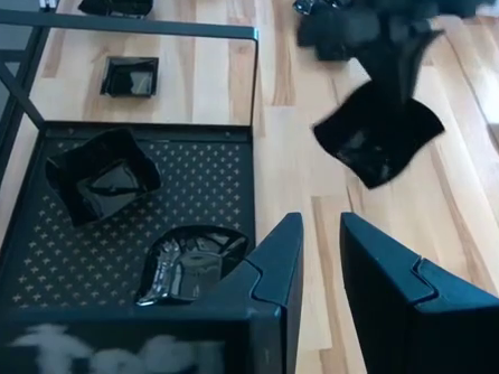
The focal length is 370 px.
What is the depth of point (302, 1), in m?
0.550
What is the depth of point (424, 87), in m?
0.525
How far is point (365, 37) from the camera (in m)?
0.251
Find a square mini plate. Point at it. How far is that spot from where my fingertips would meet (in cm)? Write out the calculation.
Where the fingertips would meet: at (331, 233), depth ≈ 10.9 cm
Square mini plate: at (131, 72), depth ≈ 44.9 cm
Ahead = object depth − fingertip depth = 44.9 − 10.9 = 34.0 cm
Right of the fingertips ≈ -21.4 cm
Down from the fingertips ≈ -14.1 cm
Total distance = √(ahead² + right² + down²) = √(34.0² + (-21.4)² + (-14.1)²) = 42.6 cm
